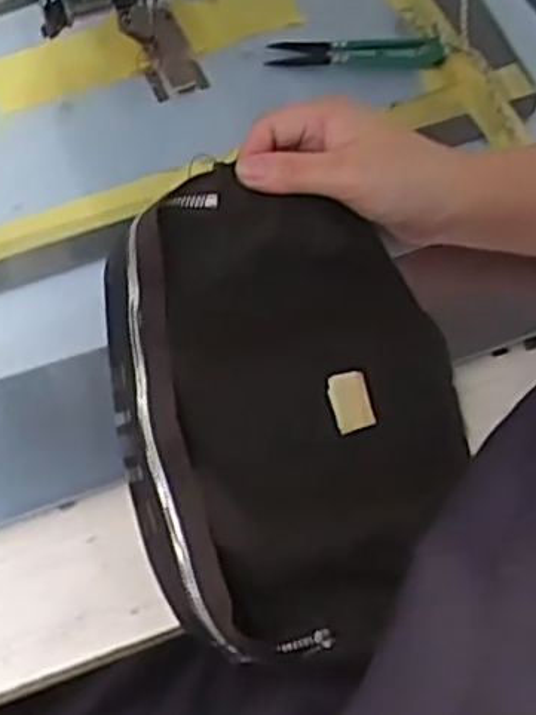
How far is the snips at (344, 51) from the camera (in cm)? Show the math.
Endpoints: (268, 49), (446, 49)
Actual span ≈ 10.9 cm
Span in the image = 446 - 268 = 178 px
Focal length ≈ 910 px
Depth = focal length * actual span / span in the image = 910 * 10.9 / 178 = 55.7 cm
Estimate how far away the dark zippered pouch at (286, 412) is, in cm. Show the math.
Endpoints: (230, 165), (330, 656)
Actual span ≈ 23.4 cm
Span in the image = sqrt((330 - 230)^2 + (656 - 165)^2) = 501 px
Depth = focal length * actual span / span in the image = 910 * 23.4 / 501 = 42.5 cm
